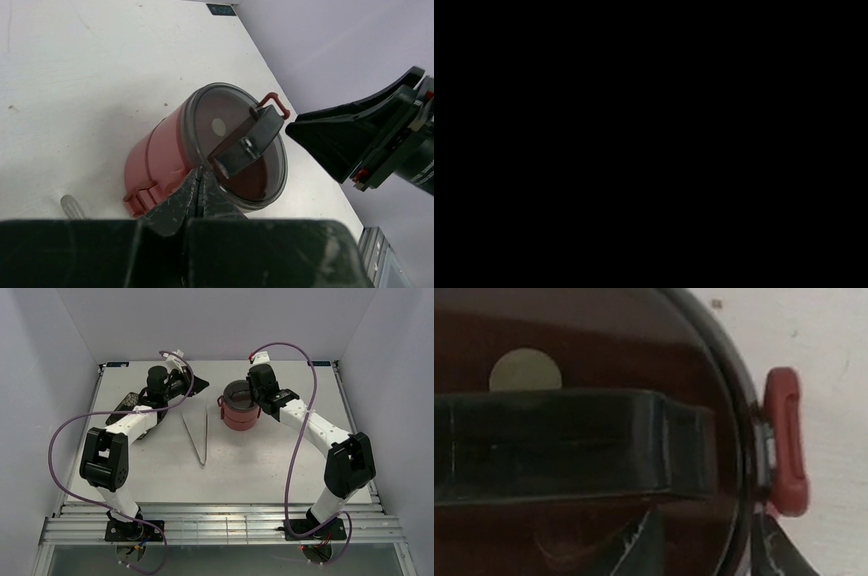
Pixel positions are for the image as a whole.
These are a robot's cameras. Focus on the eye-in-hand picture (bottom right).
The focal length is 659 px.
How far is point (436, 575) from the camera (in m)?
0.168
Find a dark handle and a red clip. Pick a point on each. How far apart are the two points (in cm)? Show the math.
Dark handle: pixel (481, 448), depth ≈ 14.0 cm
Red clip: pixel (783, 439), depth ≈ 16.5 cm
Gap in the image plane ≈ 6.6 cm
Depth gap = 16.5 - 14.0 = 2.5 cm
Total distance = sqrt(gap in the image plane^2 + depth gap^2) = sqrt(6.6^2 + 2.5^2) = 7.1 cm
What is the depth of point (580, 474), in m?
0.144
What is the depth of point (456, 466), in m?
0.138
